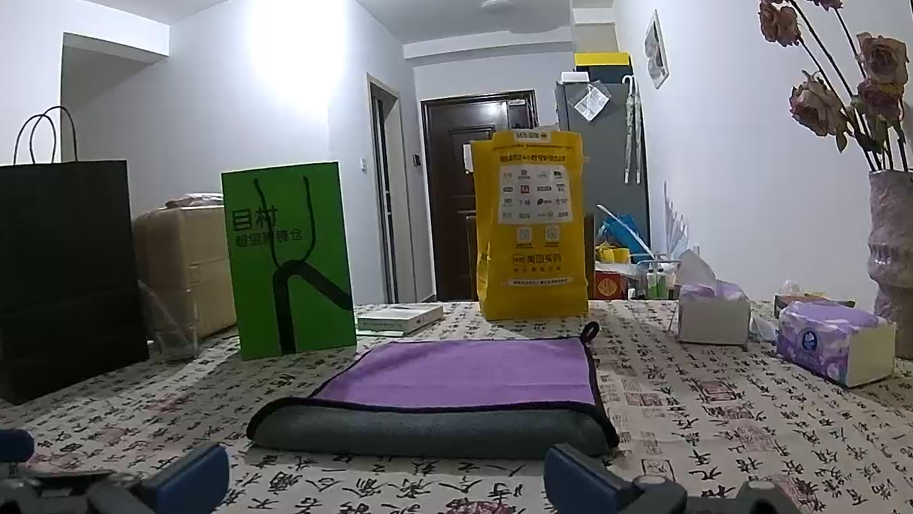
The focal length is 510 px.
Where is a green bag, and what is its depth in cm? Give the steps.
Position in the image: (285, 222)
Edge pixels: (230, 266), (346, 254)
Apparent size = sqrt((346 - 230)^2 + (266 - 254)^2) = 117 px
Physical size ≈ 16.9 cm
Depth = focal length * physical size / apparent size = 510 * 16.9 / 117 = 73.7 cm
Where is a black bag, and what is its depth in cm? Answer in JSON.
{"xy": [50, 231], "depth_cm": 59.7}
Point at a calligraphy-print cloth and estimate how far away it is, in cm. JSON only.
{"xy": [704, 417], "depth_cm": 38.7}
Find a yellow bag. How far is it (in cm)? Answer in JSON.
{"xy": [529, 275], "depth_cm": 80.8}
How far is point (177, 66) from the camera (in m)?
3.337
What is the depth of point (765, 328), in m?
0.579
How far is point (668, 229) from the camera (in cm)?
245.0
